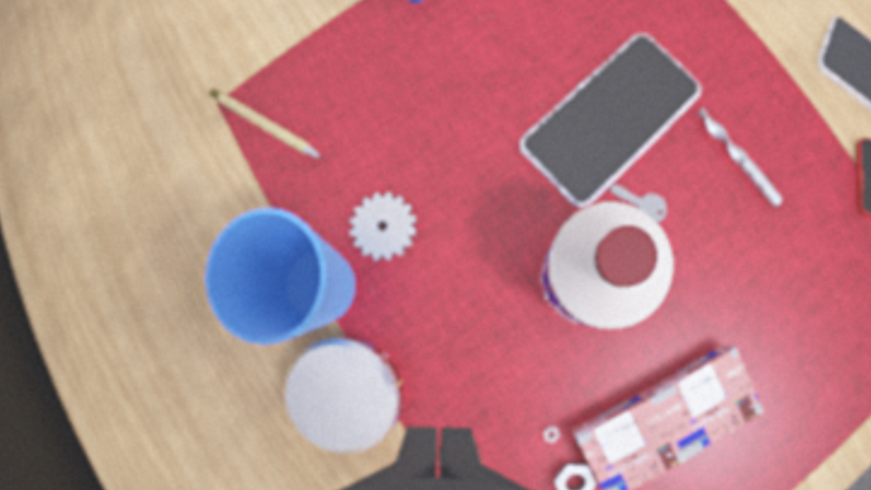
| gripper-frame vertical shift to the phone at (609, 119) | 107 millimeters up |
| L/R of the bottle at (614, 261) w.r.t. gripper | Right |
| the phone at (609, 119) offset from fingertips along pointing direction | 265 millimeters |
